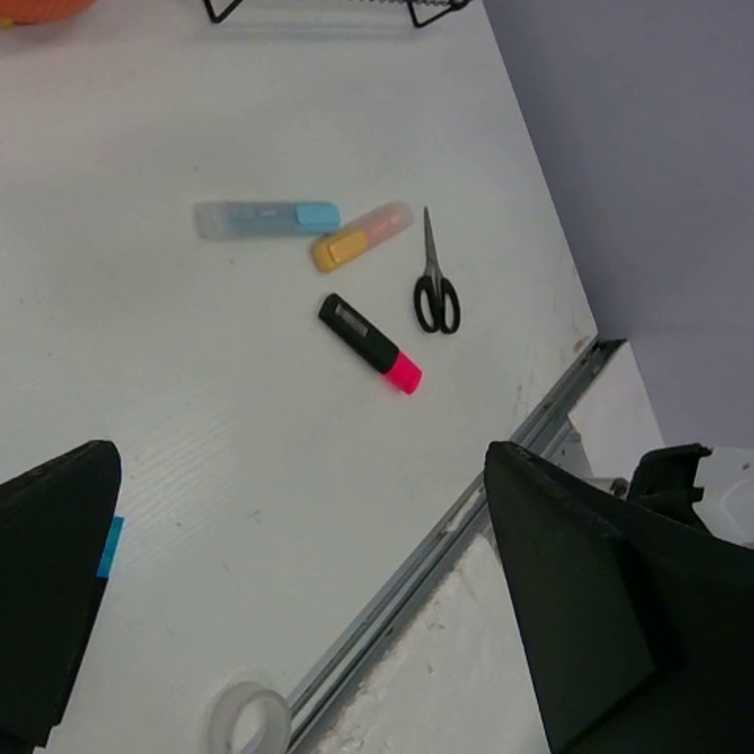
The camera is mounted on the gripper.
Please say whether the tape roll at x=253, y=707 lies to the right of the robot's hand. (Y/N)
N
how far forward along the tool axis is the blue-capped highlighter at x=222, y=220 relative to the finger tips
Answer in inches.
Close to 10 inches.
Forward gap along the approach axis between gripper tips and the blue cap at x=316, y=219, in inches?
Roughly 11 inches.
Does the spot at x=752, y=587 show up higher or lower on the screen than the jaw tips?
In the picture, the spot at x=752, y=587 appears lower than the jaw tips.
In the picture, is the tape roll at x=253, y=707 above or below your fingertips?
In the picture, the tape roll at x=253, y=707 is below the fingertips.
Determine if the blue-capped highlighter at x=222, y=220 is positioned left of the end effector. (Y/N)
Y
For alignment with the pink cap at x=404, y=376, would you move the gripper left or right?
Easy: right.
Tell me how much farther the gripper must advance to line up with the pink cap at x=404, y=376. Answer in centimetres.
Looks like 23 centimetres.
